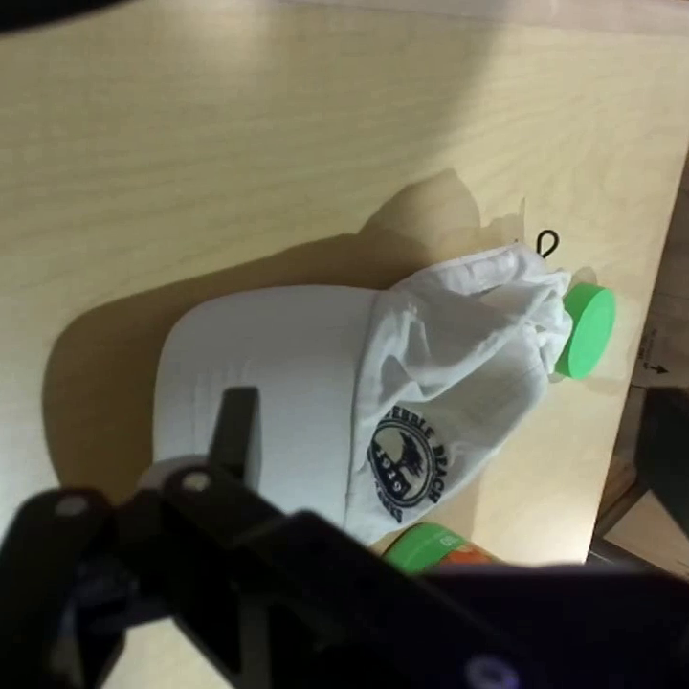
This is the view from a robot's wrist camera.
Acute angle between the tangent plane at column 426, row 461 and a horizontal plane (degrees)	44
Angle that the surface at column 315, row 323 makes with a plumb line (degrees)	26
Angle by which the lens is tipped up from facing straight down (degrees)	53
